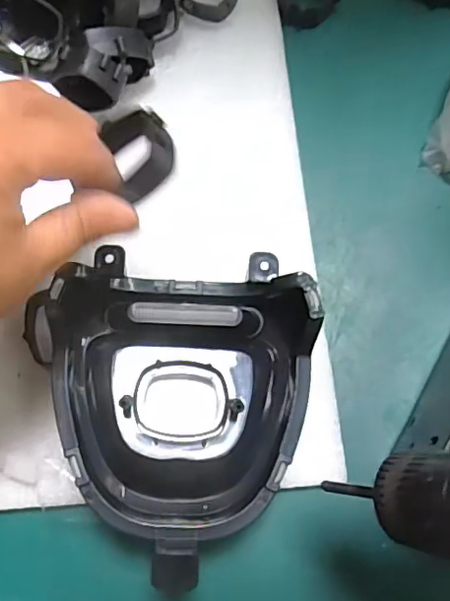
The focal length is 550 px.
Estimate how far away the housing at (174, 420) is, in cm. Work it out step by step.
Endpoints: (172, 280), (172, 595)
Real size ≈ 16.6 cm
Size in the image = 595 - 280 = 315 px
Depth = focal length · real size / size in the image = 550 · 16.6 / 315 = 29.0 cm
